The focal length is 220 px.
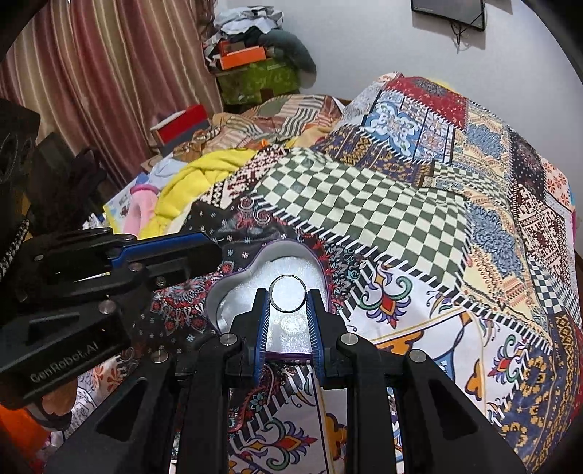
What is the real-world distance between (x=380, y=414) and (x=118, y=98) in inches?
69.84

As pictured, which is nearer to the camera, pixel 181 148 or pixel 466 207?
pixel 466 207

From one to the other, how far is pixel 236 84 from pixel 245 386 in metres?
1.65

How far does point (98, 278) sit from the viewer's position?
0.218ft

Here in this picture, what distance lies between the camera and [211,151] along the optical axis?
0.69 metres

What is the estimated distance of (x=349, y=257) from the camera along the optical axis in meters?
0.20

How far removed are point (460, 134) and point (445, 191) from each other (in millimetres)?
296

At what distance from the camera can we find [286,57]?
3.743ft

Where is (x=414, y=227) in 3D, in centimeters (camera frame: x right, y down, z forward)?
(12.6, -1.3, 19.1)

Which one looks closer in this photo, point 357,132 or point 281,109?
point 357,132

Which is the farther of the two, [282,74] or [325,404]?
[282,74]

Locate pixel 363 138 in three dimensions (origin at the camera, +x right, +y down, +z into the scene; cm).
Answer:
(16.1, -20.7, 40.2)

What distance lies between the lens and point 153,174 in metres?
0.68

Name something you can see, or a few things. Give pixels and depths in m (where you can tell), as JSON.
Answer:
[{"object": "heart-shaped box", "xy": [233, 288], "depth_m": 0.187}, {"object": "silver ring", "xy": [288, 298]}, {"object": "patchwork bedspread", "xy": [401, 204], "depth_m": 0.217}]

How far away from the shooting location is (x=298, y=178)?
0.27 metres

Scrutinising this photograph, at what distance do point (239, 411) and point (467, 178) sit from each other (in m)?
0.48

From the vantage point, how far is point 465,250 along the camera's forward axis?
170mm

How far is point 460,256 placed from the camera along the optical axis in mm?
166
